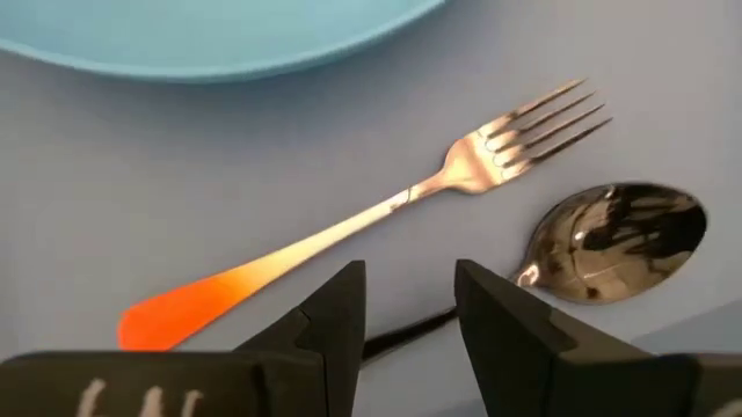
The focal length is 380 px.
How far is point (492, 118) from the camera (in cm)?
13.7
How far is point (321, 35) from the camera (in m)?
0.131
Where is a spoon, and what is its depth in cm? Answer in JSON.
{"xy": [609, 232], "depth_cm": 12.5}
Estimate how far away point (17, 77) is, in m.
0.132
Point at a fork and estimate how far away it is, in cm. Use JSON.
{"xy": [369, 217], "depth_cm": 12.9}
